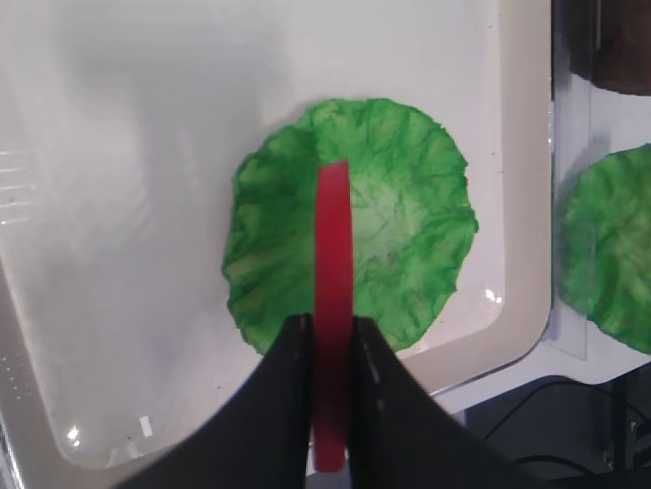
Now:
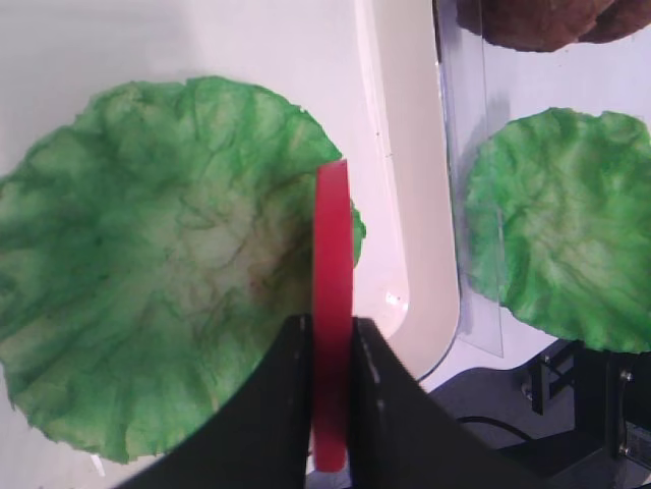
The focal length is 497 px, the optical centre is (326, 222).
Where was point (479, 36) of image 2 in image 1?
[588, 80]
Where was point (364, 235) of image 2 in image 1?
[476, 231]
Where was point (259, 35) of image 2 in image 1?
[412, 70]
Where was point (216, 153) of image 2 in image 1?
[377, 153]
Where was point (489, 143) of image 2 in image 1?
[589, 171]
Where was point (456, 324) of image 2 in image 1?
[544, 325]
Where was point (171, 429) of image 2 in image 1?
hidden
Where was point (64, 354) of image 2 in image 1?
[263, 281]
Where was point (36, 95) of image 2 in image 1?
[263, 103]
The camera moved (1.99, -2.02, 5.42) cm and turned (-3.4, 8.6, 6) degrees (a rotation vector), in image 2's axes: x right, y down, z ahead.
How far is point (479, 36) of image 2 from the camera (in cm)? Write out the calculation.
In image 1: (588, 80)
Lens distortion: small
Corrected for the turn = (588, 80) rotated by (3.4, -8.6, -6) degrees = (487, 36)
Parallax in x = 487 - 479 = 8 px, too small to triangulate
Depth by eye ≈ 20.5 cm
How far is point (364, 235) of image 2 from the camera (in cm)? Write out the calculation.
In image 1: (476, 231)
Lens distortion: small
Corrected for the turn = (476, 231) rotated by (3.4, -8.6, -6) degrees = (396, 190)
Parallax in y = 190 - 235 = -45 px
Pixels from centre = 190 - 222 = -32 px
Depth = (focal length · move down - pixels from centre · move ahead) / parallax = (497 · (-2.02) - (-32) · 5.42) / (-45) = (-1003.94 - (-173.44)) / (-45) = -830.5 / (-45) = 18.5 cm
